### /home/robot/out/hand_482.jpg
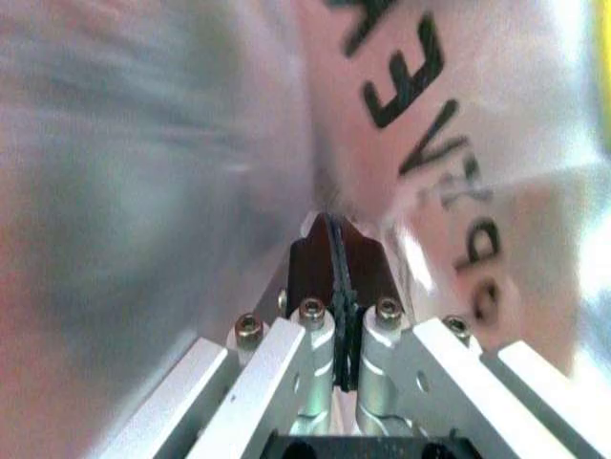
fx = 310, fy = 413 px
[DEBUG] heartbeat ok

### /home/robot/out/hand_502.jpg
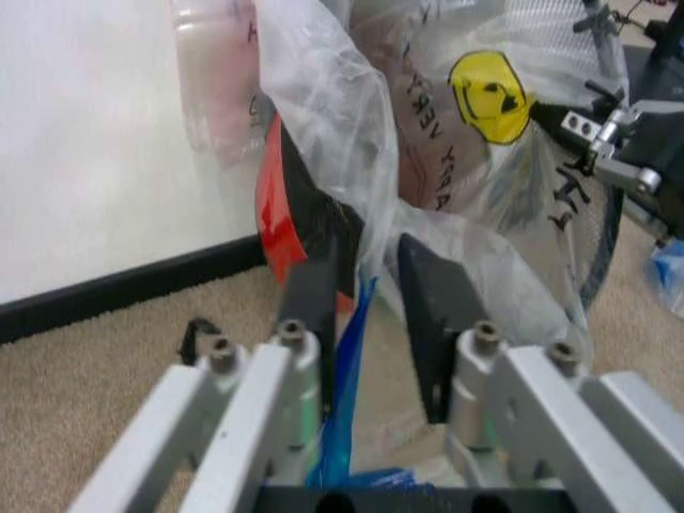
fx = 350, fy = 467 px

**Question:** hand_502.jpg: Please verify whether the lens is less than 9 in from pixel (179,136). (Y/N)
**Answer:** N

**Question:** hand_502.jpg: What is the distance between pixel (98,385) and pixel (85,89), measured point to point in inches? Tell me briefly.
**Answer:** My estimate is 10.8 in.

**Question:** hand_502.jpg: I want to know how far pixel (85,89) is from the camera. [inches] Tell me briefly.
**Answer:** 13.8 in or so.

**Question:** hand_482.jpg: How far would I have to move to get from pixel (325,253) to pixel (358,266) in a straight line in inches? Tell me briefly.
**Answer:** It's about 0.5 in.

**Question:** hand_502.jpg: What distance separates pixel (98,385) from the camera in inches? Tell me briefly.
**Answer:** Estimated at 17.4 in.

